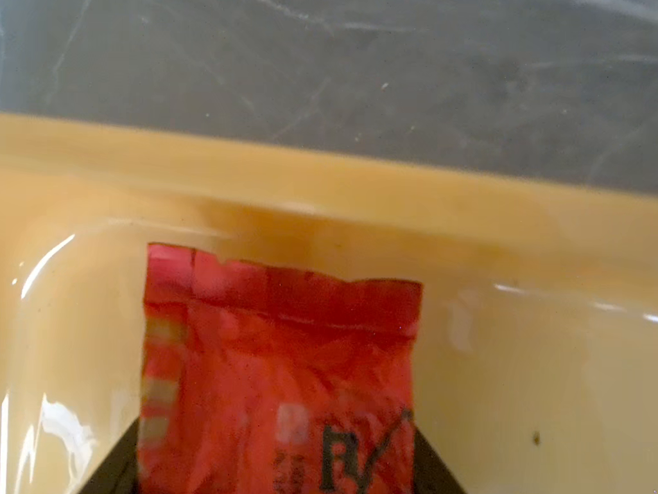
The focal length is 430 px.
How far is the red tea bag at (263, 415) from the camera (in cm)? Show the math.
Actual size ~ 4.2 cm
Endpoints: (142, 409), (412, 423)
Apparent size = sqrt((412 - 142)**2 + (423 - 409)**2) = 270 px
Depth = focal length * actual size / apparent size = 430 * 4.2 / 270 = 6.7 cm
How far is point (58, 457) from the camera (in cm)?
11.9
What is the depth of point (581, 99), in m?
0.095
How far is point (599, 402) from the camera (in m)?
0.092
